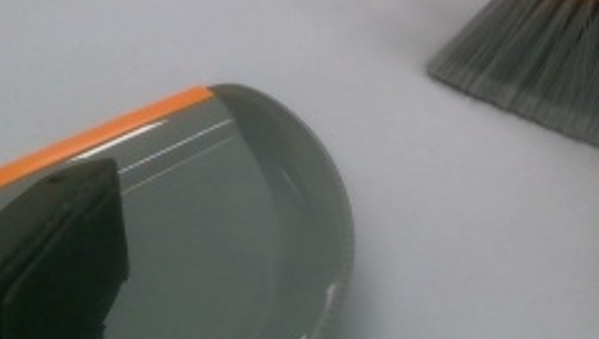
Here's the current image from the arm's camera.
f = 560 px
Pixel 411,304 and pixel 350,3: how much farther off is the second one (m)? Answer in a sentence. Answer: The gap is 0.14 m.
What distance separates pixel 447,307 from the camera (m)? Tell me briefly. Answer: Depth: 0.20 m.
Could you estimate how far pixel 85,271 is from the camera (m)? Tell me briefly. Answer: 0.08 m, roughly.
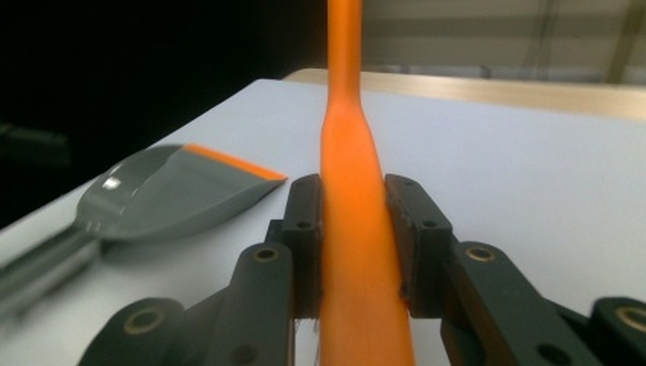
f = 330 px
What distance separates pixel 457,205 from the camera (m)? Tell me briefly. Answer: Depth: 0.24 m.
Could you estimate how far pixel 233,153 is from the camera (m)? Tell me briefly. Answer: 0.38 m, roughly.
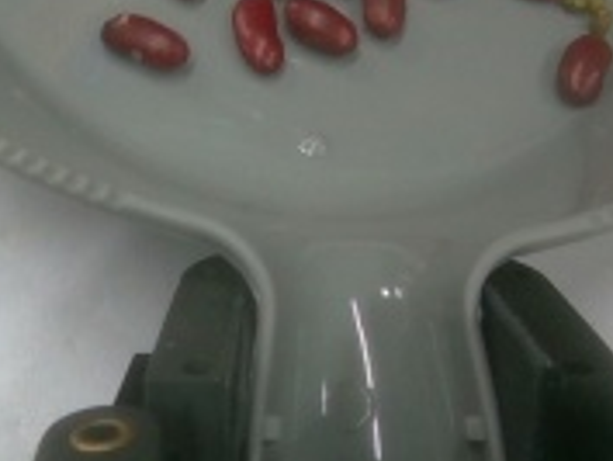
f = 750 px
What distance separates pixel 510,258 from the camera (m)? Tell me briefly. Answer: Depth: 0.09 m.
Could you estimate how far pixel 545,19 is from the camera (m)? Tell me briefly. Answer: 0.15 m, roughly.
